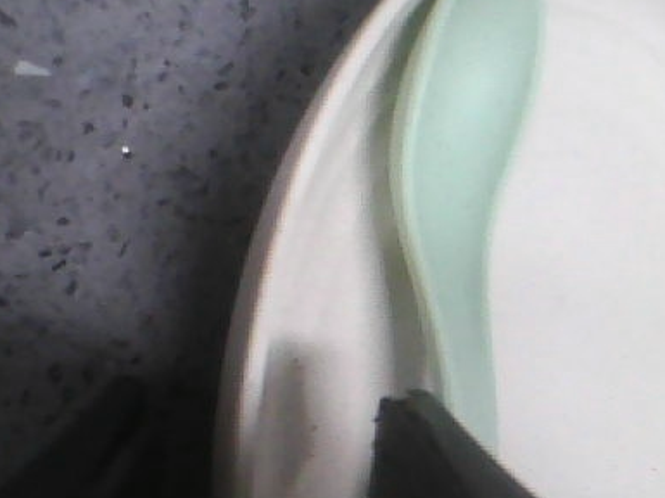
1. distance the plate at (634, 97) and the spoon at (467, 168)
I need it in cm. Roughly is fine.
That's roughly 8 cm.
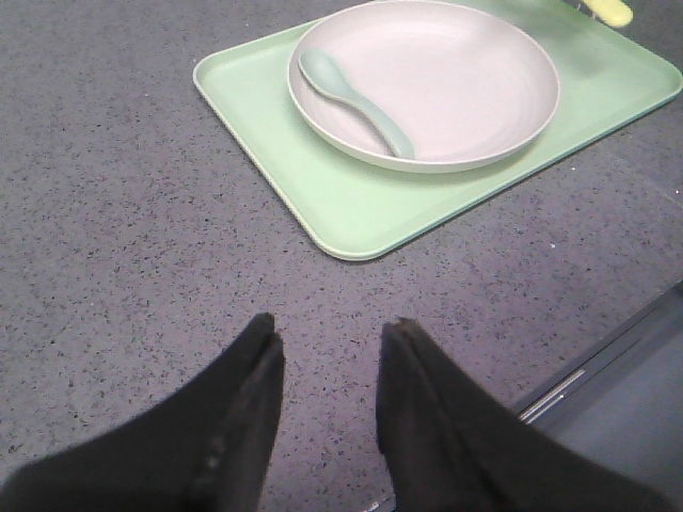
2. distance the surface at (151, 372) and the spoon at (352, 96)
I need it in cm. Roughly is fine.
That's roughly 26 cm.
